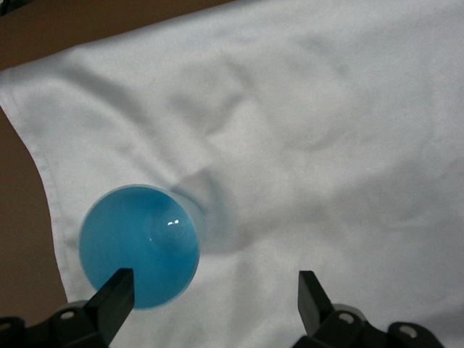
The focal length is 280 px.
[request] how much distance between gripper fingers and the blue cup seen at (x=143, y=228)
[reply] 10.8 cm.
